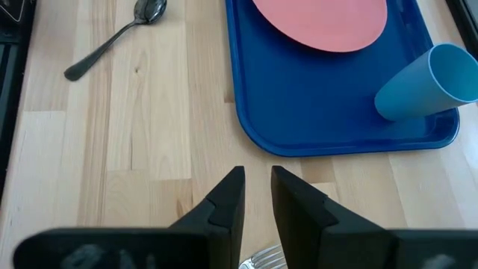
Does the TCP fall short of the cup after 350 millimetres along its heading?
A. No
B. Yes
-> A.
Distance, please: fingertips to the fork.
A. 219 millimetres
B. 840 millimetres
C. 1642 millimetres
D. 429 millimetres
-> A.
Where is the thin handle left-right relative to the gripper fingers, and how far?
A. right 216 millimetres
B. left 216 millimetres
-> B.
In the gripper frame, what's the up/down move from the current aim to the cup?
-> Up 12 millimetres.
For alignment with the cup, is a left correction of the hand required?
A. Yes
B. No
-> B.
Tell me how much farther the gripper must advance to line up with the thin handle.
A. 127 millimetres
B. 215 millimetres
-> B.
